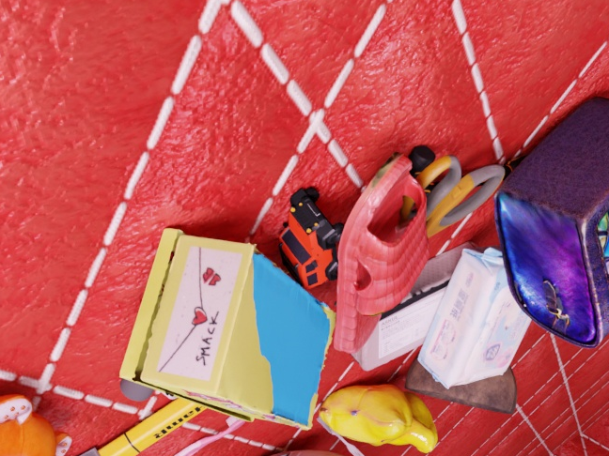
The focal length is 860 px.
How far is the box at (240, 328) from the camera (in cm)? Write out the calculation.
Opposite edges: (142, 300), (325, 354)
Physical size parallel to the image plane ≈ 16.0 cm
Size in the image = √((325 - 142)² + (354 - 300)²) = 191 px
Depth = focal length · physical size / size in the image = 860 · 16.0 / 191 = 72.0 cm
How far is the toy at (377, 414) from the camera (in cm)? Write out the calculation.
Opposite edges: (318, 411), (436, 429)
Physical size parallel to the image plane ≈ 16.7 cm
Size in the image = √((436 - 318)² + (429 - 411)²) = 119 px
Depth = focal length · physical size / size in the image = 860 · 16.7 / 119 = 120.7 cm
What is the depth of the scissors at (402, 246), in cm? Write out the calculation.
Opposite edges: (458, 160), (340, 298)
Physical size parallel to the image plane ≈ 17.6 cm
Size in the image = √((458 - 340)² + (298 - 160)²) = 182 px
Depth = focal length · physical size / size in the image = 860 · 17.6 / 182 = 83.2 cm
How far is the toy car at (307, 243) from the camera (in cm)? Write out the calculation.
Opposite edges: (316, 189), (304, 288)
Physical size parallel to the image plane ≈ 8.5 cm
Size in the image = √((316 - 304)² + (288 - 189)²) = 100 px
Depth = focal length · physical size / size in the image = 860 · 8.5 / 100 = 73.1 cm
